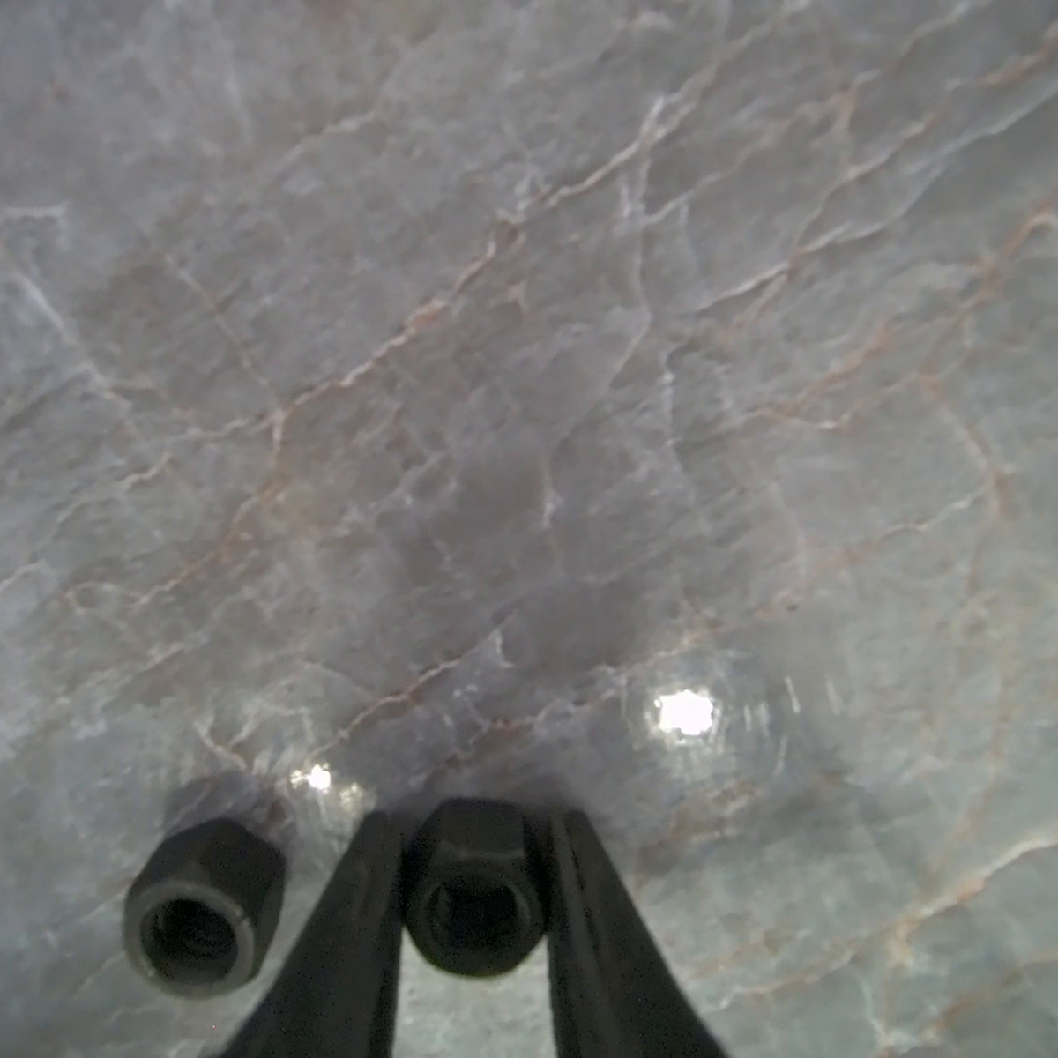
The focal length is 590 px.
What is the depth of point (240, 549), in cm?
8.7
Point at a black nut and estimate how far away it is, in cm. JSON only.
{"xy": [202, 909], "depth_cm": 9.3}
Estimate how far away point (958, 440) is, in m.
0.081
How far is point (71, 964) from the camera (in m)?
0.103
